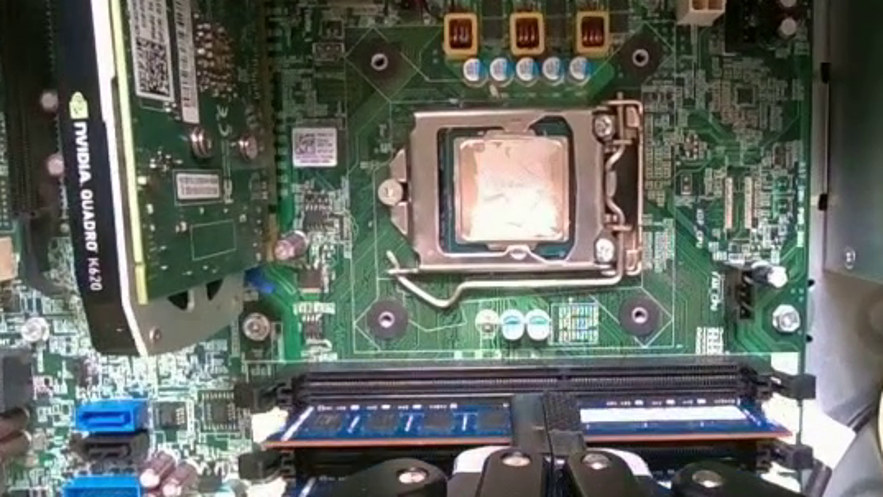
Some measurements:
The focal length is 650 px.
- please estimate depth for the motherboard at column 444, row 106
Reply in plain English.
- That's 186 mm.
- Could you tell me whether the processor socket at column 502, row 193 would fit into a gap 37 mm wide? True or false?
- False
- What's the real length of the processor socket at column 502, row 193, longest dimension? Reply in plain English.
- Around 73 mm long.
